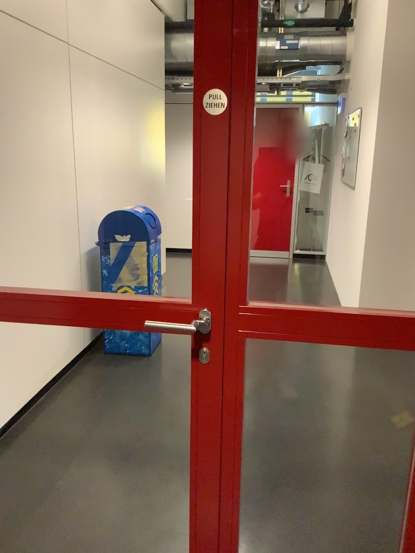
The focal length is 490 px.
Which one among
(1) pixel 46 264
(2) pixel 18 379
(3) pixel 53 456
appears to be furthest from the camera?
(1) pixel 46 264

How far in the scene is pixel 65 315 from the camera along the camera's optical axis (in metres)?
1.42

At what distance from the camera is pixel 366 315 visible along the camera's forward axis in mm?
1299

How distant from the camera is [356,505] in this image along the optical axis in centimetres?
217

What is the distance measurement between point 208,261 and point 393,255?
115 inches

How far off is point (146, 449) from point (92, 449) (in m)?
0.27

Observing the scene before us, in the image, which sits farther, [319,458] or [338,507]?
[319,458]

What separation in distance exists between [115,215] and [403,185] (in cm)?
214

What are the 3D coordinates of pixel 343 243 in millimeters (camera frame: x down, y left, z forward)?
(-294, -1207, 4393)

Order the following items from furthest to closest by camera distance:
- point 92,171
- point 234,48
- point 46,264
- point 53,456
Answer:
point 92,171
point 46,264
point 53,456
point 234,48

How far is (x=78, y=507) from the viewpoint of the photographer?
6.97 feet

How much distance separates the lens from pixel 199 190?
1272mm

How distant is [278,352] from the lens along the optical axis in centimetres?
371

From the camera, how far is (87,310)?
1.41m

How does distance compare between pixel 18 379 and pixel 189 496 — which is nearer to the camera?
pixel 189 496

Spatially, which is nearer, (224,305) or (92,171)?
(224,305)

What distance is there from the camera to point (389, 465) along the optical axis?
2.44m

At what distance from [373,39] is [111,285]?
9.03 feet

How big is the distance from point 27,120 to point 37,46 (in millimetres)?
447

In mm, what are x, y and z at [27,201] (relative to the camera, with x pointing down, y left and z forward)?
(-414, 994, 2745)

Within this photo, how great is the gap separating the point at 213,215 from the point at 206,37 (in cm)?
42

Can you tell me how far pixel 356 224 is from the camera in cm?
401

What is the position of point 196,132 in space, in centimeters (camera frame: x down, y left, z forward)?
(-35, 3, 121)
